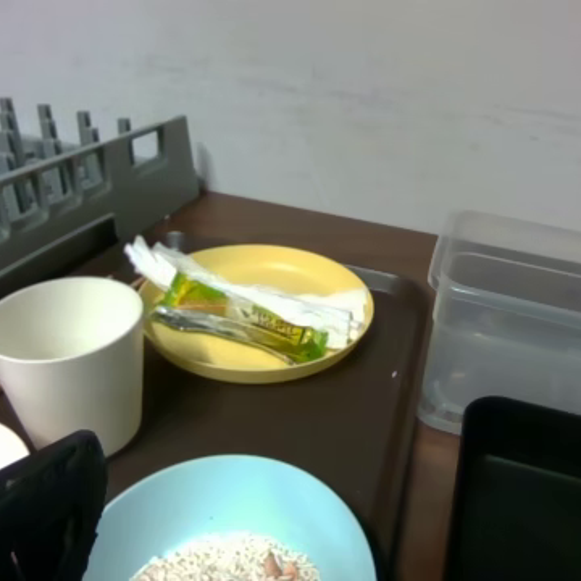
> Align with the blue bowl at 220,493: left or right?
left
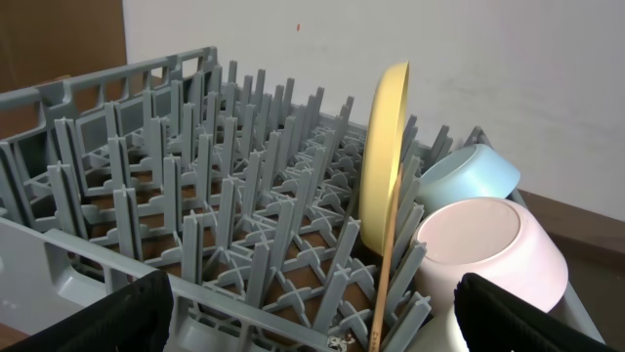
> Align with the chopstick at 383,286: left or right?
right
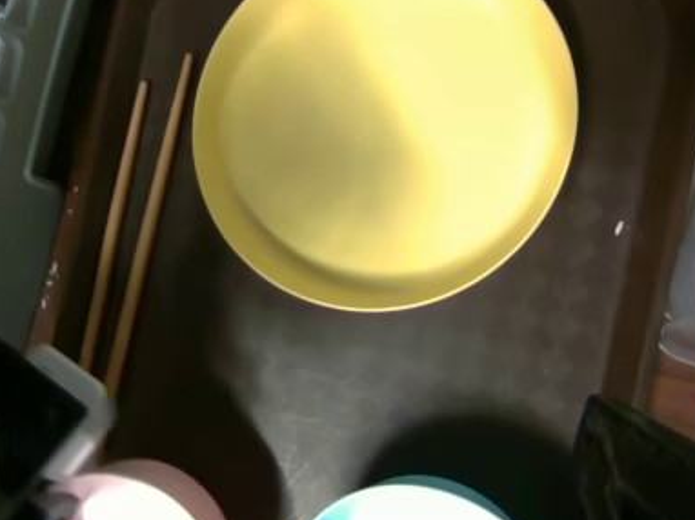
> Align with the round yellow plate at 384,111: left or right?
right
